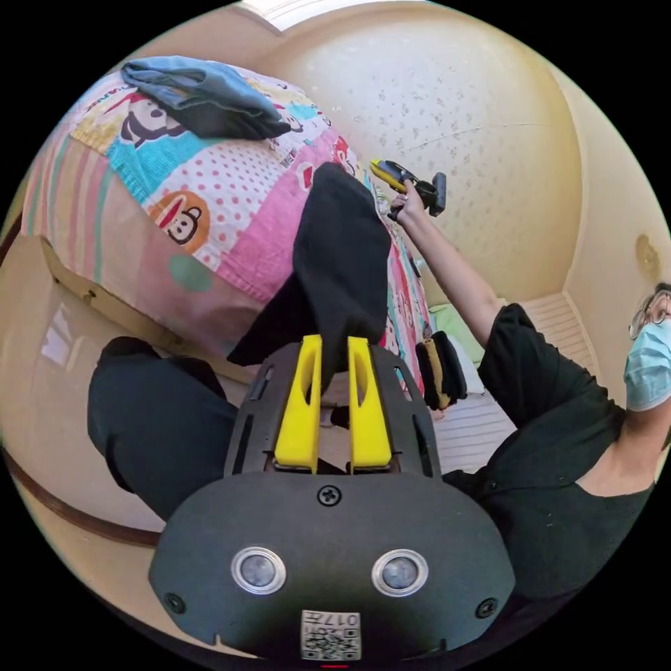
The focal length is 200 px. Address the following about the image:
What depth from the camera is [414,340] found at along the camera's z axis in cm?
108.3

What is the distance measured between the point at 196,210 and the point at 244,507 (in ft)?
1.005

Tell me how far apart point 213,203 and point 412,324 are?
111.5cm

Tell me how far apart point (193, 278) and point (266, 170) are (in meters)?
0.265

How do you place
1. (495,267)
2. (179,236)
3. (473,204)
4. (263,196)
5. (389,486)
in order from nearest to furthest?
(389,486), (179,236), (263,196), (473,204), (495,267)

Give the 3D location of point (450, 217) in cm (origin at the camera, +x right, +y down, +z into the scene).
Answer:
(132.7, -149.1, 184.9)

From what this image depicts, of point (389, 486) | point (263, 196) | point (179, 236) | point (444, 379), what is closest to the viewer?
point (389, 486)

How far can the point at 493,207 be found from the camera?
62.06 inches

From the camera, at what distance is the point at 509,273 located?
2.357 metres

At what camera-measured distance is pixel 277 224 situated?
28.5 cm

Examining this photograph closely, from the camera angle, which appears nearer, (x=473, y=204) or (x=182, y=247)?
(x=182, y=247)

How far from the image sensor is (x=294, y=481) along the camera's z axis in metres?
0.050

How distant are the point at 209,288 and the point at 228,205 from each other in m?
0.128

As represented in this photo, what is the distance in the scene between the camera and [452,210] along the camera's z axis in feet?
5.800

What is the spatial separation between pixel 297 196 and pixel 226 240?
24.1cm

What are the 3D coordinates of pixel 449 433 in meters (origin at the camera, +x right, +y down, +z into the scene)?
(1.894, 1.539, 2.866)

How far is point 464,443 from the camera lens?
265.4 centimetres

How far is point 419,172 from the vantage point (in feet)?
4.819

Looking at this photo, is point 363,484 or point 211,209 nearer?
point 363,484

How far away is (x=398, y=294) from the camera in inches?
40.84

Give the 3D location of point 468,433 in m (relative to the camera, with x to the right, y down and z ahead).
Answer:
(2.163, 1.502, 2.679)

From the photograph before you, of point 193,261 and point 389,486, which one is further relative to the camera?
point 193,261

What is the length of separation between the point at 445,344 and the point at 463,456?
9.306 ft
